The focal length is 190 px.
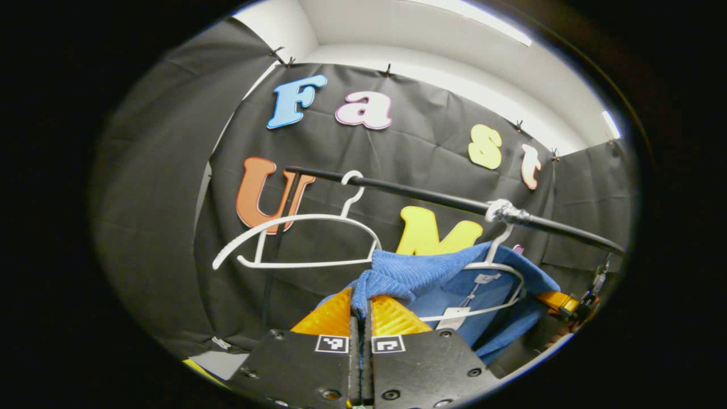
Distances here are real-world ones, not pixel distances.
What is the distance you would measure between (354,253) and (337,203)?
0.664 ft

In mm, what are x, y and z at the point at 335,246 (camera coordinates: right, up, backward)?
(-91, -151, -601)

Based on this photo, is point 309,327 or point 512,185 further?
point 512,185

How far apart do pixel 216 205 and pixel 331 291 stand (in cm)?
61.6

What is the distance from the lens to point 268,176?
0.595 meters

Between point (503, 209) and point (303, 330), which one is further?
point (503, 209)

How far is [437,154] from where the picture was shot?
61.3cm

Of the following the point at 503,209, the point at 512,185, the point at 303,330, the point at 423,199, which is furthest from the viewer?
the point at 512,185

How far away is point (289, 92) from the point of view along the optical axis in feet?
1.988

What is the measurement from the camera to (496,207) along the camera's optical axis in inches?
6.54

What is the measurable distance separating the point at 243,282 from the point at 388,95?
1104mm

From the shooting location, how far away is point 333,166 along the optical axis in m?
0.609

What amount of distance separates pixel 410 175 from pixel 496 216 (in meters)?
0.468

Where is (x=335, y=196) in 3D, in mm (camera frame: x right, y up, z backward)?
(-92, 42, -604)

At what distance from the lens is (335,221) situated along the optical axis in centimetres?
59.9

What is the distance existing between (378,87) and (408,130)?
0.287 metres

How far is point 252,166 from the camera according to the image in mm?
585

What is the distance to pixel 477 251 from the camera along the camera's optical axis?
0.169 meters

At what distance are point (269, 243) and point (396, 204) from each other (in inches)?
19.04

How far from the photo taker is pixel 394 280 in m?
0.131

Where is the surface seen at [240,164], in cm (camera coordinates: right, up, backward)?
(-48.3, 19.4, -58.1)

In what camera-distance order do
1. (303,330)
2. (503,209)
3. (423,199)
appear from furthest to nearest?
(423,199) > (503,209) > (303,330)

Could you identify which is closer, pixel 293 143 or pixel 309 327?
pixel 309 327
